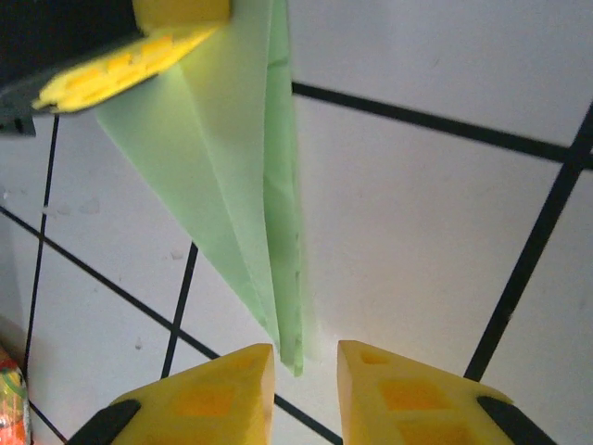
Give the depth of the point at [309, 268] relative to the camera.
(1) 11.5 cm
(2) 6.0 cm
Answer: 1
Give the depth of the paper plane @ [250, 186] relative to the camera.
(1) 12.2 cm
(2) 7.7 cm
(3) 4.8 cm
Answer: 1
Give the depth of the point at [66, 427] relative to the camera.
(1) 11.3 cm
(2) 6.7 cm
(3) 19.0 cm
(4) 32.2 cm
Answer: 3
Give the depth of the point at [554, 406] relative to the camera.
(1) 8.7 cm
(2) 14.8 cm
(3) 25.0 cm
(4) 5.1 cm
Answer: 1
